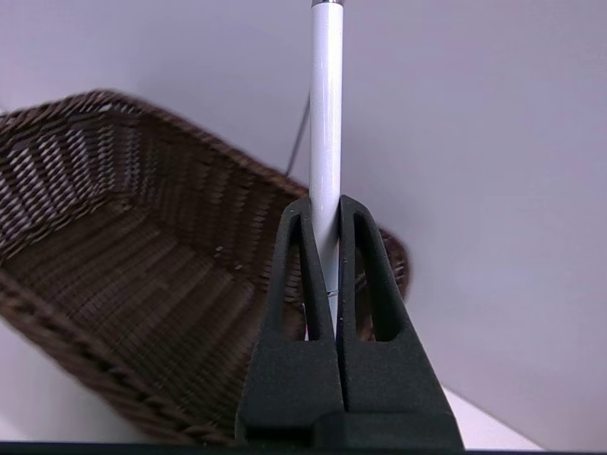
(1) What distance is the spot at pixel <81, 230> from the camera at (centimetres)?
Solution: The spot at pixel <81, 230> sits about 36.6 cm away.
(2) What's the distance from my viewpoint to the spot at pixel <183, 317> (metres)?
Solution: 0.327 m, roughly.
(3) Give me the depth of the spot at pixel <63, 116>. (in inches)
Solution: Approximately 13.0 in.
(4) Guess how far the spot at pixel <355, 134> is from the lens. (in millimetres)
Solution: About 300 mm from the camera.
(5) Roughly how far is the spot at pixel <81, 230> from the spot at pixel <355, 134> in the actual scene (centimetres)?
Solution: About 25.8 cm, straight-line.
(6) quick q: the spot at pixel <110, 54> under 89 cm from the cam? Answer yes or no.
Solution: yes
